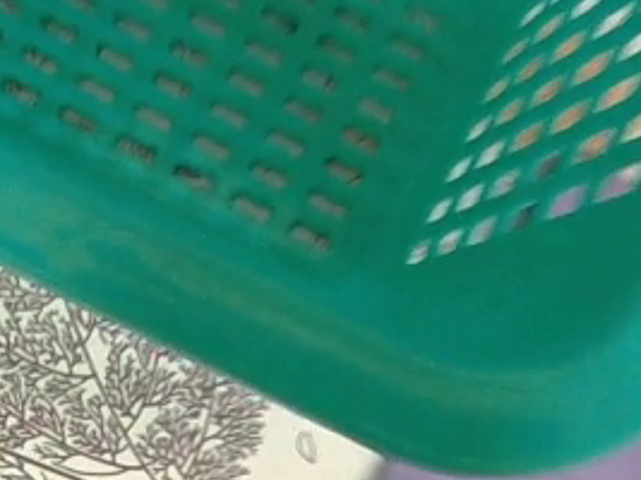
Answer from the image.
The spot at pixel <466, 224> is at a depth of nineteen centimetres.
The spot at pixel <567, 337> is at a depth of twelve centimetres.
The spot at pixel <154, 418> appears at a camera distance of twenty-one centimetres.
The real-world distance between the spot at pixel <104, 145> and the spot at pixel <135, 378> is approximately five centimetres.
